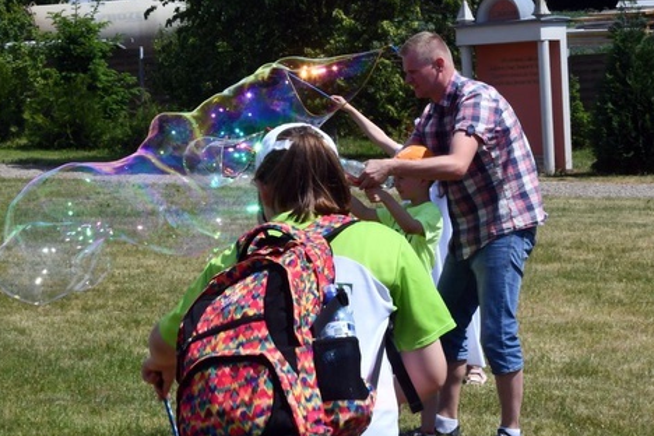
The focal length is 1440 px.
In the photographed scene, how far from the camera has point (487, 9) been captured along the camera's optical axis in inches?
955

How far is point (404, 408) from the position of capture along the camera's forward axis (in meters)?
7.68

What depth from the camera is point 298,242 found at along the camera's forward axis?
3124mm

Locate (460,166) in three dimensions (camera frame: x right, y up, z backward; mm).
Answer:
(543, 207, -5880)

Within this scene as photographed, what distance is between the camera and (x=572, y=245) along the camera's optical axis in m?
14.7

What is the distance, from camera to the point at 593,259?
1383 centimetres

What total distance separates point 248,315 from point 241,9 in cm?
2201

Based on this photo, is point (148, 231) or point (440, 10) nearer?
point (148, 231)

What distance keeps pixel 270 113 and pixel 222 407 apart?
3412 mm

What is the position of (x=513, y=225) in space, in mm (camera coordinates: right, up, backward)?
(832, -35, -6448)

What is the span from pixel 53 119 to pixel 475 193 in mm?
23975

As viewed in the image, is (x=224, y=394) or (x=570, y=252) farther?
(x=570, y=252)

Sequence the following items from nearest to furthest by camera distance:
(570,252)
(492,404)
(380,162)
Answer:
(380,162), (492,404), (570,252)

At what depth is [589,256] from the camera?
46.0ft

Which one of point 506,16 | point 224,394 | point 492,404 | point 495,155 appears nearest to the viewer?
point 224,394

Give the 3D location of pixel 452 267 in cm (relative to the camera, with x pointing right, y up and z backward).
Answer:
(59, -23, -681)

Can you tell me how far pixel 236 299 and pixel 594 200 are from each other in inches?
657

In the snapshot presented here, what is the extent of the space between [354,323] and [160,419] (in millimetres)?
4423

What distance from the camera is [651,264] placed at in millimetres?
13396

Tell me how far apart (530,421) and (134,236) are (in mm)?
2689

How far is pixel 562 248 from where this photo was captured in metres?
14.5

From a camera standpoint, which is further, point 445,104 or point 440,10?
point 440,10

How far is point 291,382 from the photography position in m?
2.94
